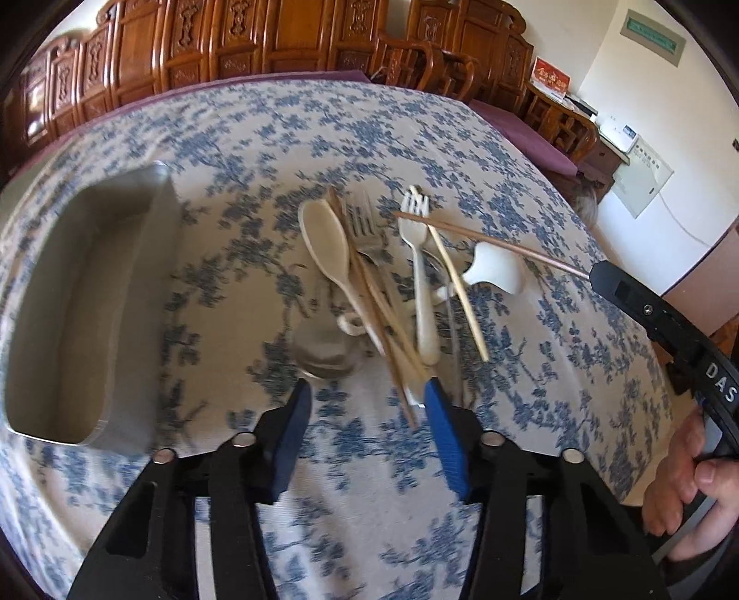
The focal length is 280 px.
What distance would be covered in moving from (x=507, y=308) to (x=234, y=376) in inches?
8.28

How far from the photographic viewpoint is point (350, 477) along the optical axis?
0.447 feet

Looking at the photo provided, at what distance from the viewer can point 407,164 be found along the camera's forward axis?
30.0 cm

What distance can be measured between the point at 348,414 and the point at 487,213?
0.834 feet

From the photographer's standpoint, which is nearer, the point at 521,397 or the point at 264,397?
the point at 264,397

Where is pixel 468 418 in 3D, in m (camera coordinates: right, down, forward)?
(0.034, 0.036, 0.089)

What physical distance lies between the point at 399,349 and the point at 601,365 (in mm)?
219

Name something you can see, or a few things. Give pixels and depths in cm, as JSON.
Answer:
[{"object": "blue-flowered tablecloth", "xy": [531, 369], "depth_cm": 19.3}, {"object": "white fork", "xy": [416, 240], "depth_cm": 23.3}]

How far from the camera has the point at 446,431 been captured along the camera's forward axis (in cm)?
8.8

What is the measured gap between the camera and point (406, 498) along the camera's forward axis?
0.135m

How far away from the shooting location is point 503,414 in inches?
6.72

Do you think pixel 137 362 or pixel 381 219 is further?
pixel 381 219

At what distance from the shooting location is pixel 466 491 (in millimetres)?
65

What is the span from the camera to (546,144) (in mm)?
844

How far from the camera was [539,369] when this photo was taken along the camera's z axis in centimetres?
19.4

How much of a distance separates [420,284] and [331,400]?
0.102m

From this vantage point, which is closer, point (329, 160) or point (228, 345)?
point (228, 345)

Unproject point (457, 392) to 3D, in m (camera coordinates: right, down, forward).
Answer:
(0.057, 0.050, 0.173)
